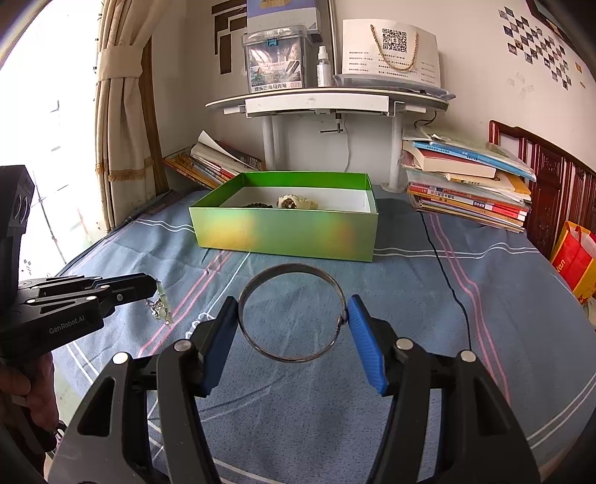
Prompt: Estimate depth: pixel (x=151, y=398).
Response: The camera is 5.5 inches from pixel (x=151, y=398).

Prompt: Pixel (x=374, y=264) is how far from the camera?
Response: About 11.7 inches.

Prompt: What is the depth value of pixel (x=226, y=67)?
Response: I'd say 21.4 inches.

Prompt: Need depth of pixel (x=260, y=279) from the camera.
Response: About 5.4 inches.

Prompt: Hey, which is nearer the camera, pixel (x=179, y=325) or pixel (x=389, y=253)?
Response: Pixel (x=179, y=325) sits closer.

